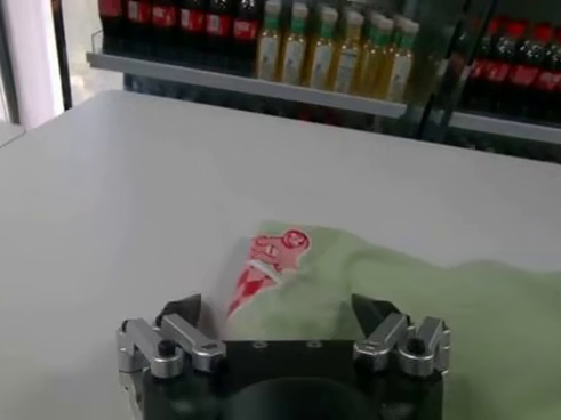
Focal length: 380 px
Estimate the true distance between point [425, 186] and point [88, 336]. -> 15.1in.
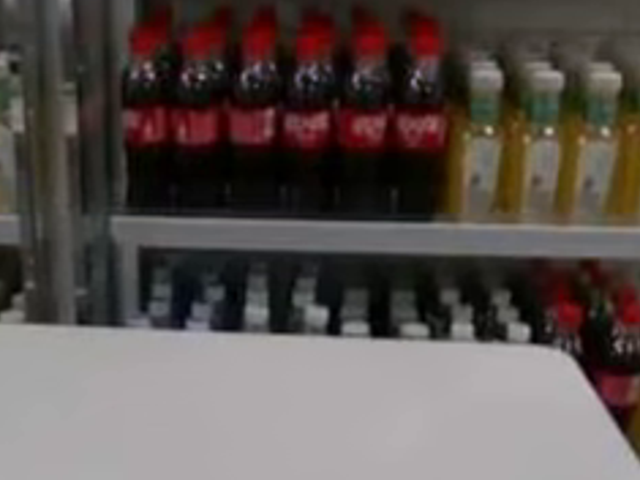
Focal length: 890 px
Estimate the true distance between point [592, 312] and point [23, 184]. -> 30.1in.
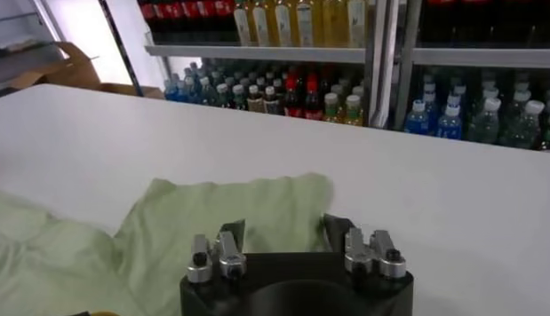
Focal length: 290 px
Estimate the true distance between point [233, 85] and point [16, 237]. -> 37.2in.
